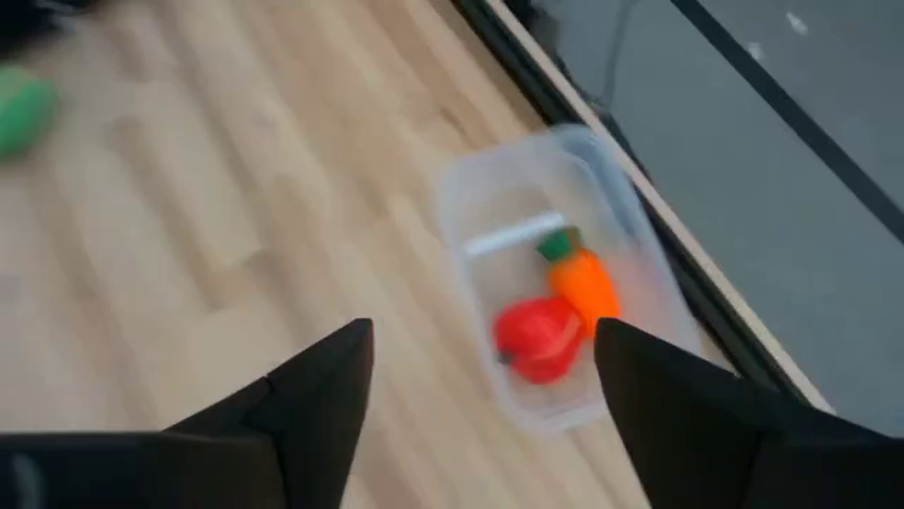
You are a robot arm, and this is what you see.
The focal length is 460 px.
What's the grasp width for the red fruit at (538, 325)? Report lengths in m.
0.057 m
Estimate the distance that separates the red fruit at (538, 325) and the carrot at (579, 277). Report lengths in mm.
48 mm
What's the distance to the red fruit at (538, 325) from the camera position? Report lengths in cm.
30.7 cm
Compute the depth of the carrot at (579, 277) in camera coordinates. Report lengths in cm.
32.3 cm
